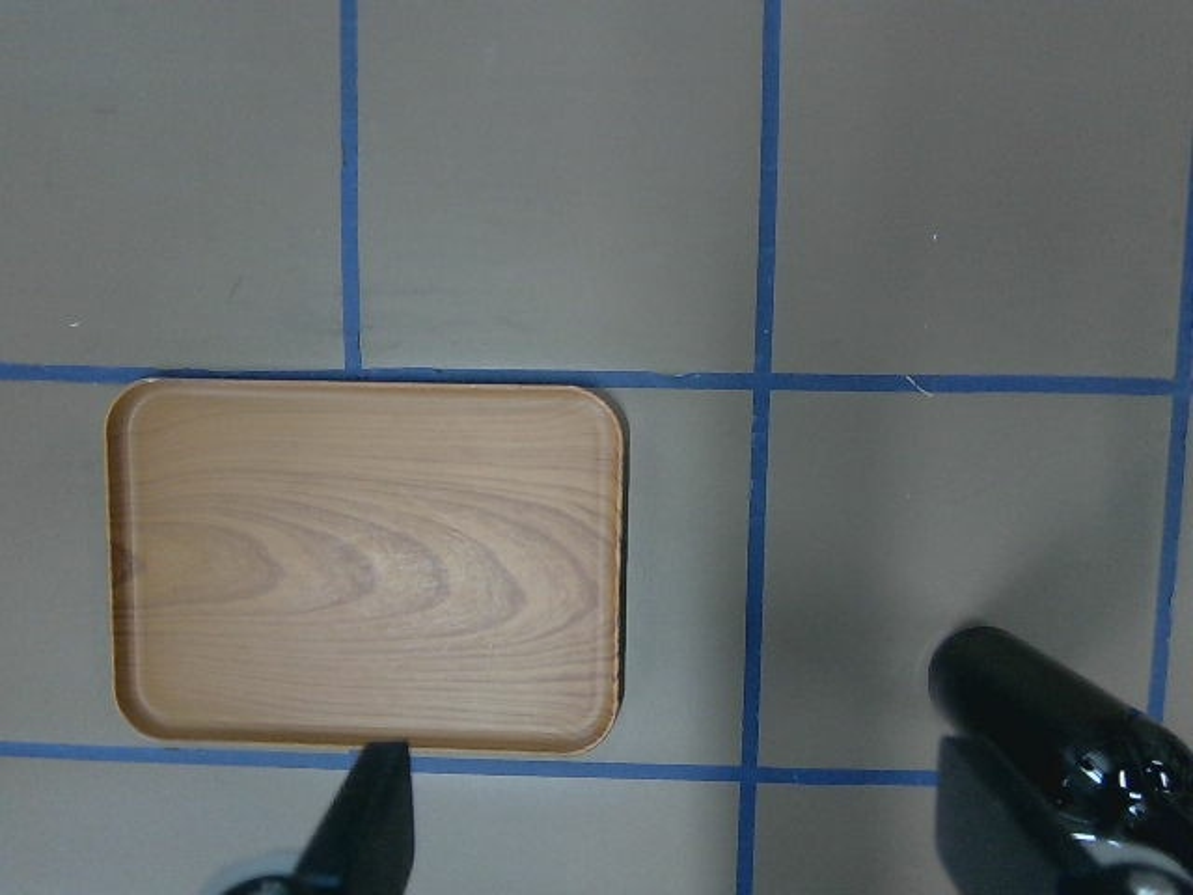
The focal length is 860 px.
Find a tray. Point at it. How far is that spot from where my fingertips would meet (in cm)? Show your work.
Where the fingertips would meet: pixel (668, 760), depth ≈ 16.0 cm
Tray: pixel (355, 560), depth ≈ 52.9 cm
Ahead = object depth − fingertip depth = 52.9 − 16.0 = 36.9 cm
Right of the fingertips ≈ -16.3 cm
Down from the fingertips ≈ 0.9 cm
Total distance = √(ahead² + right² + down²) = √(36.9² + (-16.3)² + 0.9²) = 40.3 cm
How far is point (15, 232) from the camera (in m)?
0.518
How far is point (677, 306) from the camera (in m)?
0.509
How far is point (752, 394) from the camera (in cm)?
51.2
